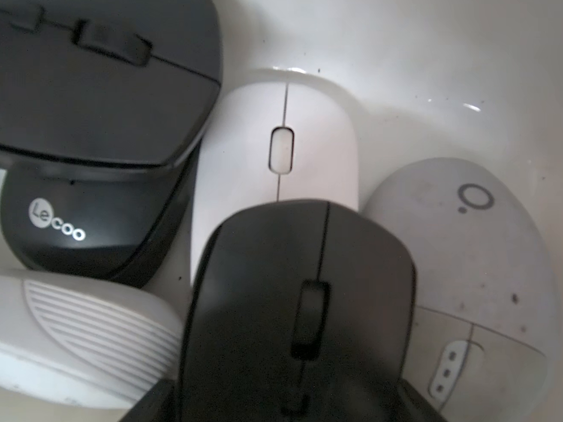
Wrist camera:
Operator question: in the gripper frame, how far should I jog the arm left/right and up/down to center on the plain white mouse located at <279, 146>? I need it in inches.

left: 0.3 in, up: 2.7 in

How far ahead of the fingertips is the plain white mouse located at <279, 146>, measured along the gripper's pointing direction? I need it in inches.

1.5 in

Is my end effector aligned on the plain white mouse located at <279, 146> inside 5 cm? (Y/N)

N

